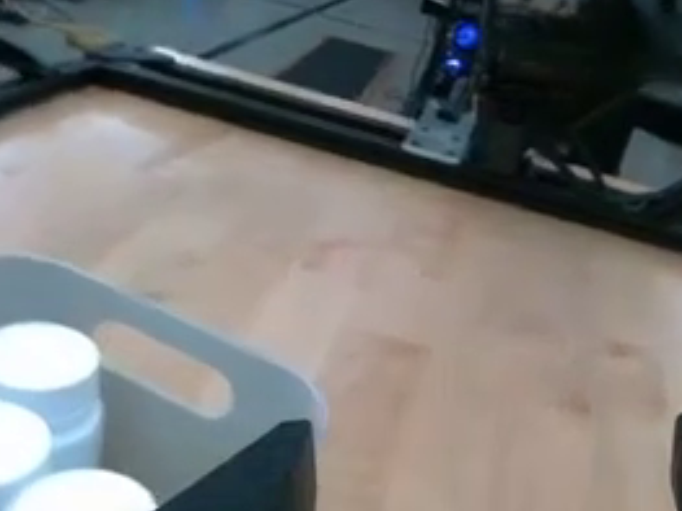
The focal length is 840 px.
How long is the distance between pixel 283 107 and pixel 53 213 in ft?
1.02

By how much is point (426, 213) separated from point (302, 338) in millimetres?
232

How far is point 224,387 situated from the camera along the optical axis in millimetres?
396

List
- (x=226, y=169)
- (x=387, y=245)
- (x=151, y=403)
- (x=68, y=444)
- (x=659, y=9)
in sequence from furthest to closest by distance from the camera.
(x=226, y=169), (x=387, y=245), (x=659, y=9), (x=151, y=403), (x=68, y=444)

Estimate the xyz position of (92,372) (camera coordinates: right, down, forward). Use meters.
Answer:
(-0.076, 0.036, 0.263)

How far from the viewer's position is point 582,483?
0.38 meters

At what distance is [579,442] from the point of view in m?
0.41

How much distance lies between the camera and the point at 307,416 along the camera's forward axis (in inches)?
10.30

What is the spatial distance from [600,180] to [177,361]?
0.45m

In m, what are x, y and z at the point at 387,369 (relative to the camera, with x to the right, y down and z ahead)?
(0.025, 0.060, 0.439)

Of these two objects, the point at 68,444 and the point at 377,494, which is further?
the point at 377,494

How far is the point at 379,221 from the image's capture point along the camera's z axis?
24.23 inches

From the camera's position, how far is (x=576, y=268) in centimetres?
61.4

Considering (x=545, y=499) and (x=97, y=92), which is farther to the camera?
(x=97, y=92)

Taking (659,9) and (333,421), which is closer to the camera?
(333,421)

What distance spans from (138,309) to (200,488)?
208mm

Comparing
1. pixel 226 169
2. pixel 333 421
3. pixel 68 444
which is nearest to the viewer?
pixel 68 444

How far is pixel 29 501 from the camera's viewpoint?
210 mm

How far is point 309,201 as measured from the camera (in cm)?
62.4

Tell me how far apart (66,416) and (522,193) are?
0.52 meters

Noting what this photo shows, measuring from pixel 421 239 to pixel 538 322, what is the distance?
0.384 feet

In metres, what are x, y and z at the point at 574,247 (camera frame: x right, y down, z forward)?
(0.185, -0.006, 0.652)

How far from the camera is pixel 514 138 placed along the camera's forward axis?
0.71 m
